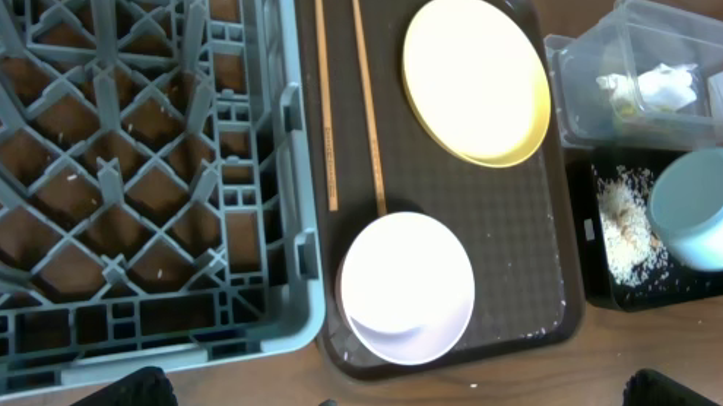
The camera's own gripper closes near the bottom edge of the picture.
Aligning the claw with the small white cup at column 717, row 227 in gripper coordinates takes 28cm to the right and 10cm down.
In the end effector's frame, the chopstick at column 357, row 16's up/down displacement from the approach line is 6cm up.
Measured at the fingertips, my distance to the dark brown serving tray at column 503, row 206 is 42cm.
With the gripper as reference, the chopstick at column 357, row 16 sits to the left.
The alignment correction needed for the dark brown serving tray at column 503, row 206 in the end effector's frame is 12cm to the right and 13cm down.
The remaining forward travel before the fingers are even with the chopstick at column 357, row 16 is 42cm.
